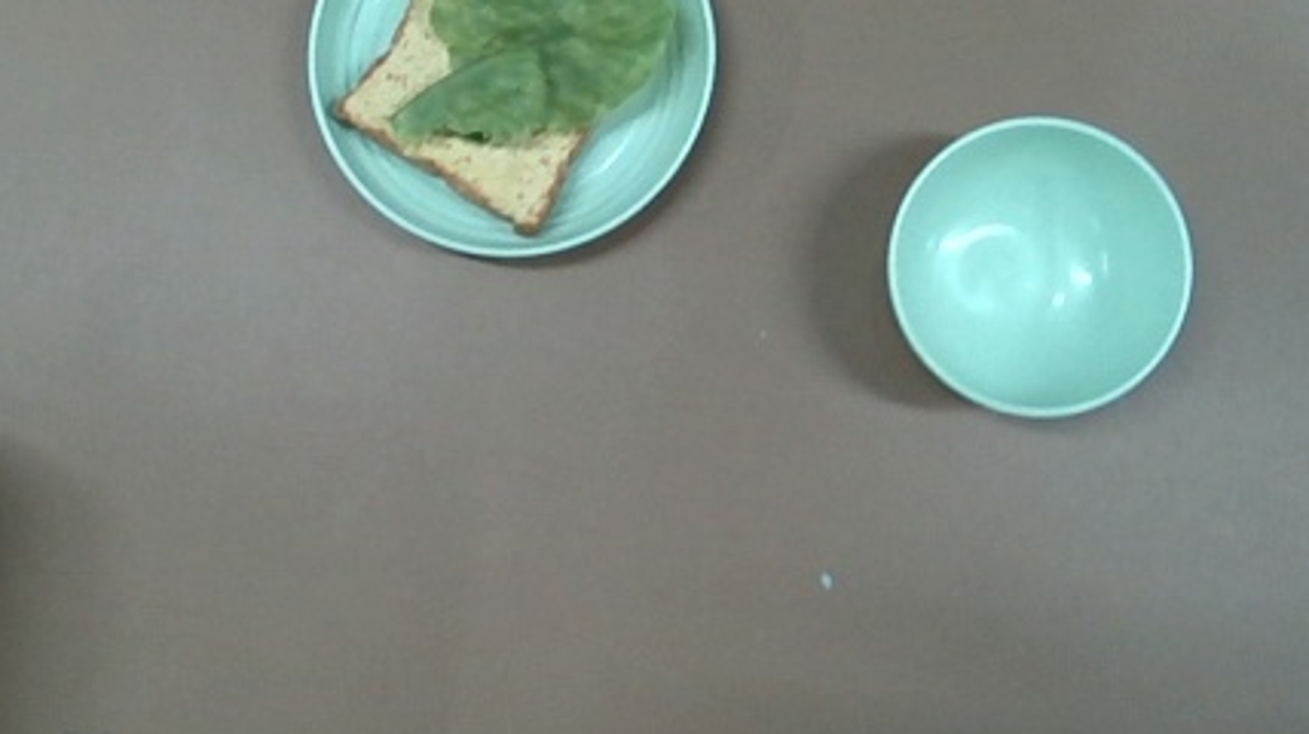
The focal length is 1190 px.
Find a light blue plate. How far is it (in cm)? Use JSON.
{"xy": [637, 151], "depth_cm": 58.6}
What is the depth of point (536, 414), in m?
0.59
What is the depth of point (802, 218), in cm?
59.1
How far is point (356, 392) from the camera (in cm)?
59.8
